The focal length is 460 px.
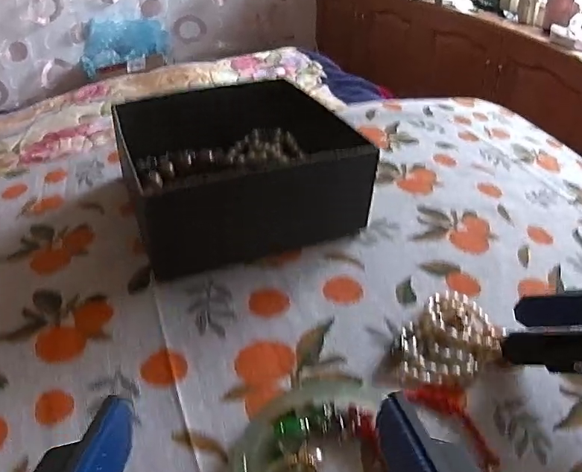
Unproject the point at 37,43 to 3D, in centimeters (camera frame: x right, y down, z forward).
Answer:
(-107.0, -87.2, 164.8)

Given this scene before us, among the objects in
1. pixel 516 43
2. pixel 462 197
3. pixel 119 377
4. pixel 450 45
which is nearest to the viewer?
pixel 119 377

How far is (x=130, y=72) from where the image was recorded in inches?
66.83

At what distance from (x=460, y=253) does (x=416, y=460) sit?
0.664 feet

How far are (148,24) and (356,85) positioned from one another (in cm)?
107.1

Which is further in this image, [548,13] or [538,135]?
[548,13]

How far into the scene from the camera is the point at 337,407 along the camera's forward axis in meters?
0.177

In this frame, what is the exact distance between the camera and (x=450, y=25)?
1502 millimetres

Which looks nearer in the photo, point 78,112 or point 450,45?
point 78,112

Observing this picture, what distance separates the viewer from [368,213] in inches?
10.53

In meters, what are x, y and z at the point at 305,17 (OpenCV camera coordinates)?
(0.088, -1.128, 2.170)

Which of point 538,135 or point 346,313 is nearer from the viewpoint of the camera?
point 346,313

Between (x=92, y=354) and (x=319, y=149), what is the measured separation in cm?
19.1

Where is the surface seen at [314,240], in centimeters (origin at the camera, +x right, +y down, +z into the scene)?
(1.4, 0.2, 26.1)

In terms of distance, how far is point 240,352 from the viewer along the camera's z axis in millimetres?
202

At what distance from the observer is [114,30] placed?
5.855ft

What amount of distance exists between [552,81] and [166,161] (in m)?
1.367

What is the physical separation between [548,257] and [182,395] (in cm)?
24.4

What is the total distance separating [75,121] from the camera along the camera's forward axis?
111.7 cm

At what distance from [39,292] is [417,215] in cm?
23.7

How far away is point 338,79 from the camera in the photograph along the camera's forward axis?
137.9 cm

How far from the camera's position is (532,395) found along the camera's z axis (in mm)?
188

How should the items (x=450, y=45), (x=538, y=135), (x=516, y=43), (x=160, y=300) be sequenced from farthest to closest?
(x=450, y=45)
(x=516, y=43)
(x=538, y=135)
(x=160, y=300)
